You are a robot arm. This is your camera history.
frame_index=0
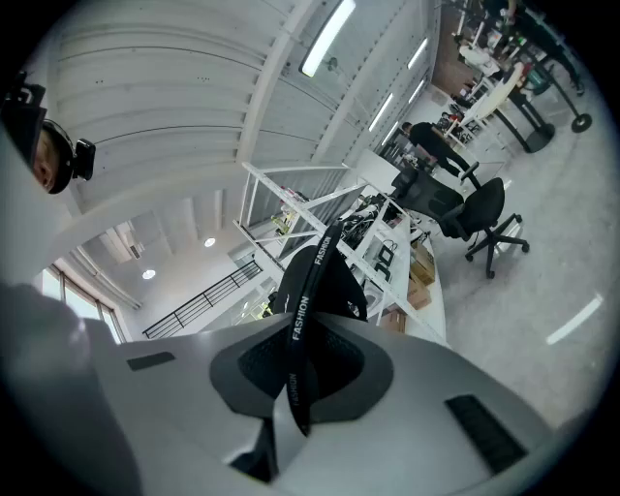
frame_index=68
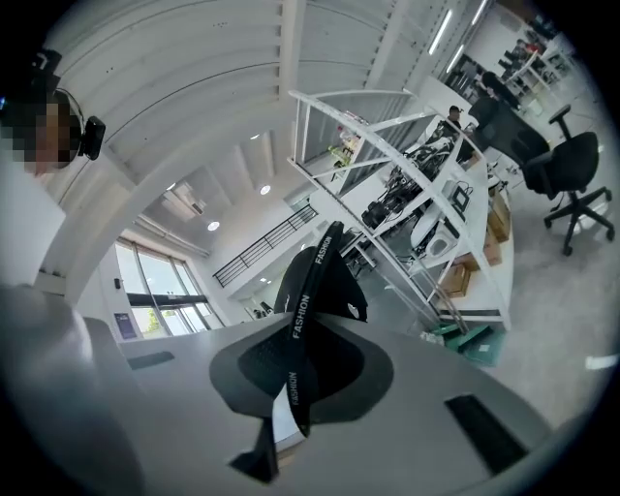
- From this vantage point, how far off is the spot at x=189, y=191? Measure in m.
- about 3.92 meters
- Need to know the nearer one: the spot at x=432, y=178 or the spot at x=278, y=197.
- the spot at x=432, y=178
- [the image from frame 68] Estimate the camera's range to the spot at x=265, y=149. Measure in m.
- about 6.08 meters
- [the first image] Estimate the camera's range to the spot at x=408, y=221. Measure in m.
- about 1.83 meters
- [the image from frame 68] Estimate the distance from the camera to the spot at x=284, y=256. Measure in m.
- about 7.29 meters
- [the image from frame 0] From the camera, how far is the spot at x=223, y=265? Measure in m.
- about 6.78 meters
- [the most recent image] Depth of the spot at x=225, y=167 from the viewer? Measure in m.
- about 5.17 meters
